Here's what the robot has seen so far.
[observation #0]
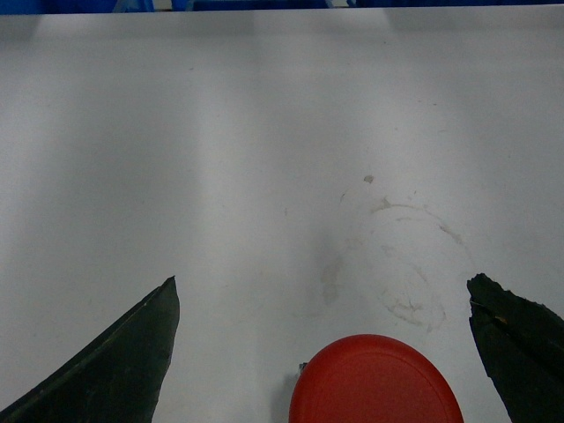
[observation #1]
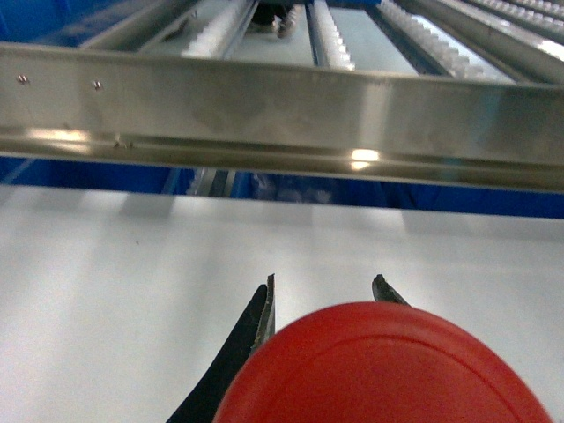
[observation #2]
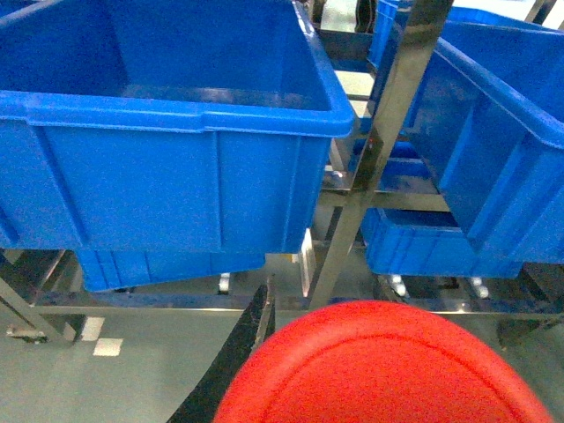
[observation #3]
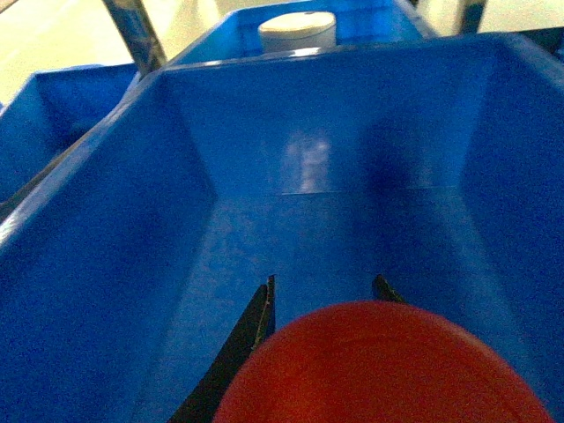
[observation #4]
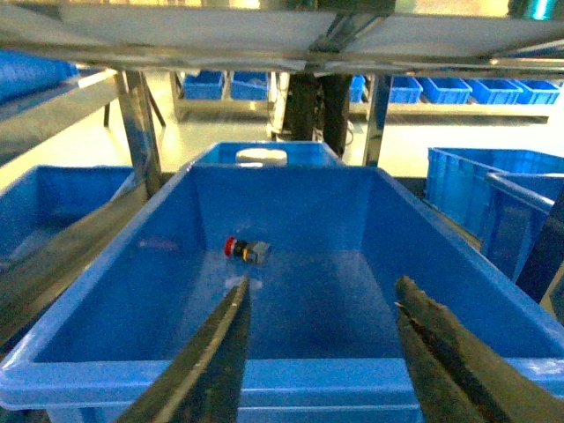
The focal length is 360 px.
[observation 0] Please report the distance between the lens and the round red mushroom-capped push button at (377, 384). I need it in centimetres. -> Approximately 8.0 centimeters.
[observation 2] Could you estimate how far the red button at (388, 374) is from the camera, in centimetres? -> 8.9 centimeters, roughly.
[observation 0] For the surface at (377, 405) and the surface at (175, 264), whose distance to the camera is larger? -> The farther one is the surface at (175, 264).
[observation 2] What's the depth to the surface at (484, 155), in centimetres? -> I'd say 40.7 centimeters.
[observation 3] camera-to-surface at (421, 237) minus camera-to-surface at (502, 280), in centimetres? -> 5.9 centimeters more distance.
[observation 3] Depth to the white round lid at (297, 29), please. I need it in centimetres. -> The depth is 62.7 centimeters.
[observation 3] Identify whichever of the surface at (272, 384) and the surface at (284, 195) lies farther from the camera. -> The surface at (284, 195) sits farther back.
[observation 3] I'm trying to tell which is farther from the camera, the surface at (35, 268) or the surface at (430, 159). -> That would be the surface at (430, 159).
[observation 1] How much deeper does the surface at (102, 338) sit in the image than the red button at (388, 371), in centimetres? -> 23.8 centimeters, approximately.
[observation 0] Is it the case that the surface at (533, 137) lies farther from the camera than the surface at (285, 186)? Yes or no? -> Yes
